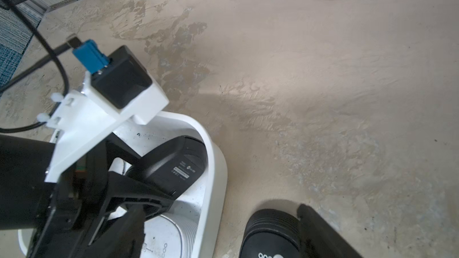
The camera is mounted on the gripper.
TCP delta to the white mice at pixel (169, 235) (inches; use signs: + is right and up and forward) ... -2.0, -3.8, 2.1
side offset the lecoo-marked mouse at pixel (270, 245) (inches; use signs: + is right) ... 1.5
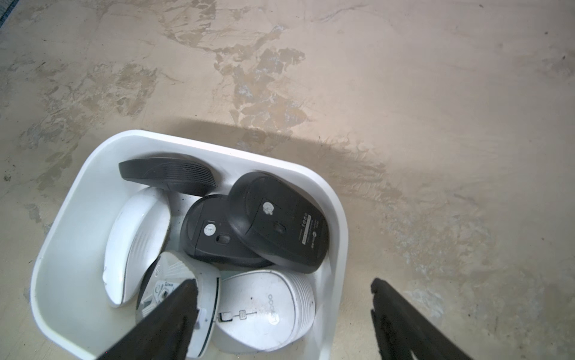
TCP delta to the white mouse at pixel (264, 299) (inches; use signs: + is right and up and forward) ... -0.7, -2.8, 1.8
